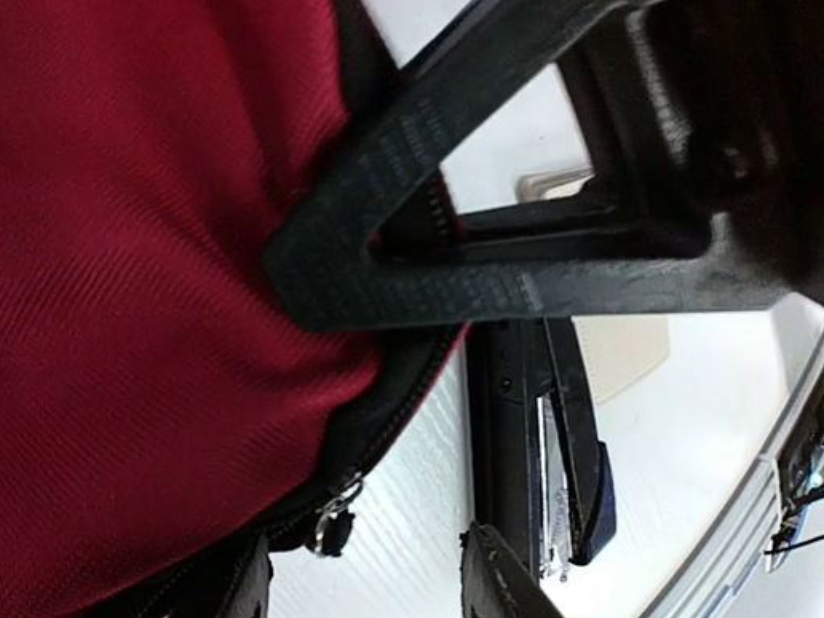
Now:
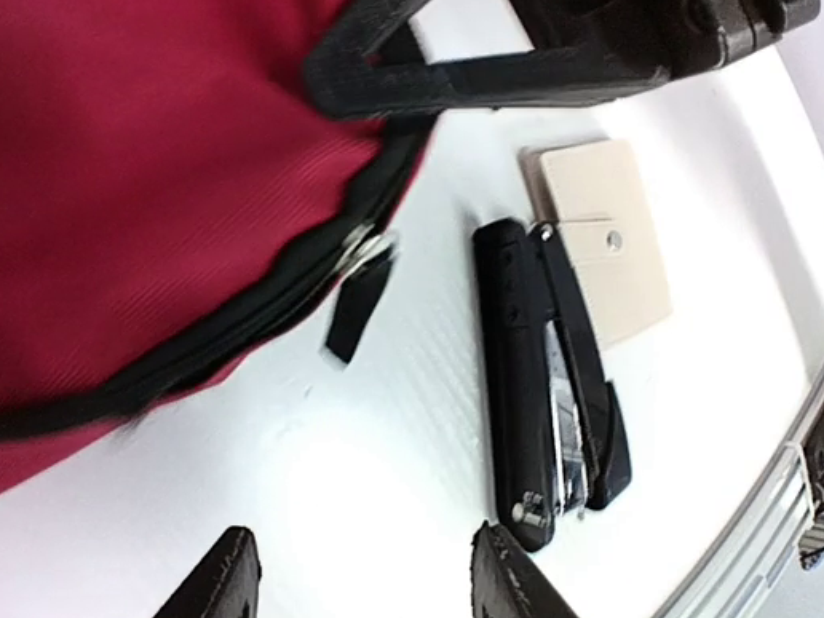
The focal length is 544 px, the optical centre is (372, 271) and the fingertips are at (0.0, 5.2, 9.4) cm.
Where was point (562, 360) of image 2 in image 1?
[556, 430]
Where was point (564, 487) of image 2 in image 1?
[549, 550]
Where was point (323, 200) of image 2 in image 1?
[294, 461]
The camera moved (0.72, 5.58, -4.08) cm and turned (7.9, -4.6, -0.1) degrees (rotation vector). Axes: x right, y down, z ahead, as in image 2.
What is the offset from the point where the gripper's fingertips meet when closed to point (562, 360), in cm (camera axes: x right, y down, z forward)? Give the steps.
Match in image 1: (556, 430)
Lens distortion: noticeable, but triangulation still works here
Corrected for the turn = (556, 430) rotated by (-7.9, 4.6, 0.1) degrees = (617, 523)
Disparity in y = 523 − 360 = 163 px
Pixels from centre = 523 − 271 = 252 px
Depth = (focal length × move down − pixels from centre × move ahead) / disparity = (544 × 5.58 − 252 × (-4.08)) / 163 = (3035.52 − (-1028.16)) / 163 = 4063.68 / 163 = 24.9 cm
Right of the camera ≈ 9.2 cm
Down from the camera ≈ 4.3 cm
Offset = (right, down, depth) − fingertips = (9.2, 4.3, 24.9) − (0.0, 5.2, 9.4) = (9.2, -0.9, 15.5) cm
Between the fingers? no
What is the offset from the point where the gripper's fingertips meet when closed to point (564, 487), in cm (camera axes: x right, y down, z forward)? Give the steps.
Match in image 1: (549, 550)
Lens distortion: too large to triangulate
Estimated depth ≈ 23.3 cm
Right of the camera ≈ 9.1 cm
Down from the camera ≈ 10.3 cm
Offset = (right, down, depth) − fingertips = (9.1, 10.3, 23.3) − (0.0, 5.2, 9.4) = (9.1, 5.1, 13.9) cm
Between the fingers? no
